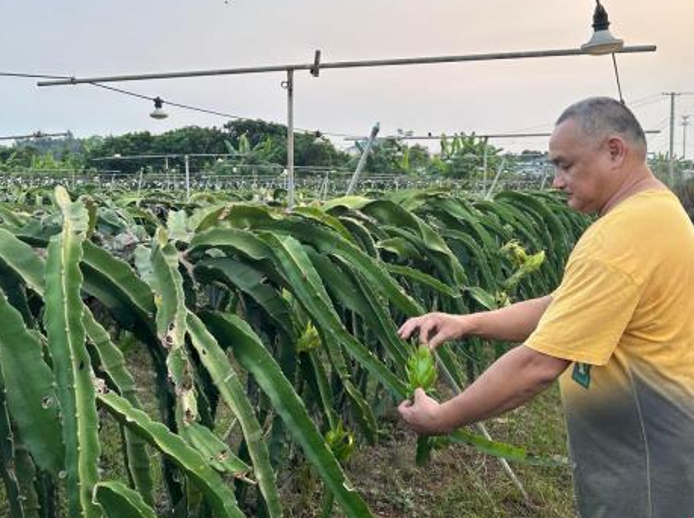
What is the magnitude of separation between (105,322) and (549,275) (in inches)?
151

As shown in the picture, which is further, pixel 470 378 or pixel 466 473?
pixel 470 378

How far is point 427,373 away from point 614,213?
0.49 m

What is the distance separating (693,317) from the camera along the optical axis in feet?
5.20

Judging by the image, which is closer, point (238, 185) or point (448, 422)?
point (448, 422)

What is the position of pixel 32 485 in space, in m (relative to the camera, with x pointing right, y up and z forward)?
(-0.48, -0.34, 1.22)

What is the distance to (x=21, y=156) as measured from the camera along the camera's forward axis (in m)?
24.3

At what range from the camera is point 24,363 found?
1.11 meters

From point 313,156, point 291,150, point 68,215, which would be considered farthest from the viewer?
point 313,156

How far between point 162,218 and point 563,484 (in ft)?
6.54

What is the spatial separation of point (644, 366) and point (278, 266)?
0.77 meters

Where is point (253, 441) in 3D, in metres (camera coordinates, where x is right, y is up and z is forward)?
(-0.16, -0.32, 1.41)

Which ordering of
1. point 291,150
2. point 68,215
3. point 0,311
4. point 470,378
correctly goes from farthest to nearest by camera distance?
point 470,378, point 291,150, point 68,215, point 0,311

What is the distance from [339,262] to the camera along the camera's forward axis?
2005mm

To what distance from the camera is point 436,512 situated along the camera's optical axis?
9.86 feet

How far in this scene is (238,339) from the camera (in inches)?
61.8

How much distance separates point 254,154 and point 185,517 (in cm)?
1879

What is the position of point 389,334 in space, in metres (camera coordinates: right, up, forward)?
(0.10, -0.17, 1.85)

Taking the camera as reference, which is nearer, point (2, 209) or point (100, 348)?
point (100, 348)

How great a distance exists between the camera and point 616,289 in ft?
4.92

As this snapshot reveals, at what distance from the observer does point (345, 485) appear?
1349 mm

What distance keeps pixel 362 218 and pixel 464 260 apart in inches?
45.8

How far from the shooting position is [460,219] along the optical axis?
151 inches
